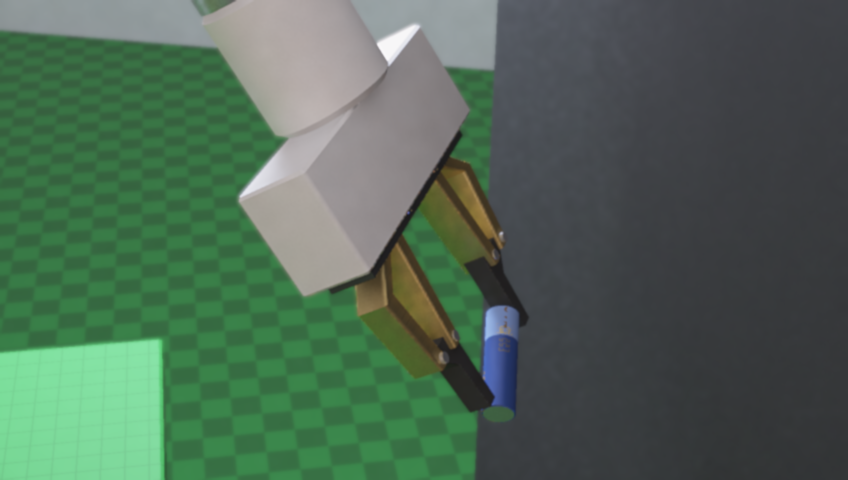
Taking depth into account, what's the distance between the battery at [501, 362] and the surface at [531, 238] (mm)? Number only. 217
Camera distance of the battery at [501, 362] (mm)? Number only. 566
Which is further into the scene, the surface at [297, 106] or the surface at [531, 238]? surface at [531, 238]
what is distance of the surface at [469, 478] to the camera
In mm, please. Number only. 1974
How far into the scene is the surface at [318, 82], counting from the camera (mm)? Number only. 502
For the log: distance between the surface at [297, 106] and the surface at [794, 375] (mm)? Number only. 204
